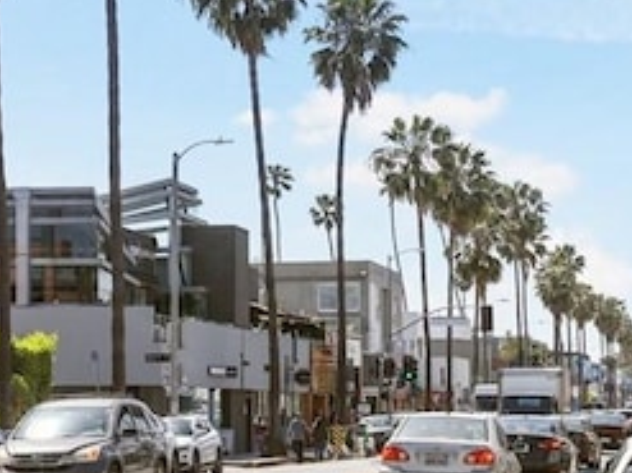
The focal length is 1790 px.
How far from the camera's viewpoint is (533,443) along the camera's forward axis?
36.7 meters

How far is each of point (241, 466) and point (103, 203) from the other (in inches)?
859

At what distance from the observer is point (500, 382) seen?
61880 millimetres

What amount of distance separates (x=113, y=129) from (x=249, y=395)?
30.5m

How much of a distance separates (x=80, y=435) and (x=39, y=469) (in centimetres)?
96

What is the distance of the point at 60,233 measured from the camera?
7274 cm

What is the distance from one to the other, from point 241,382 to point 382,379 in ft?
20.9

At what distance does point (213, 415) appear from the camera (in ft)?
235

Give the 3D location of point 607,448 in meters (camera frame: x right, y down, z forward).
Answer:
(10.06, 7.33, 61.58)

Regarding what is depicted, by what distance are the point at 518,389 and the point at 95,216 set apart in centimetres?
2025

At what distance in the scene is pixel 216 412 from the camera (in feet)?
236

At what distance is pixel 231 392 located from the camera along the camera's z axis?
7354 centimetres

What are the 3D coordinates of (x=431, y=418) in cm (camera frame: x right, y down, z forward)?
(173, 272, 2673)

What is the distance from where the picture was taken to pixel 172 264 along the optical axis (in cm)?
6439

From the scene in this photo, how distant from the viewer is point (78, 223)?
72.6 metres

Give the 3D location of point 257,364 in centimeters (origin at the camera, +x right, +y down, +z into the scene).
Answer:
(-246, 534, 7442)

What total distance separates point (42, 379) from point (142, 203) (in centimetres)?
2100

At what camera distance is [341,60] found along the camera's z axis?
227 feet
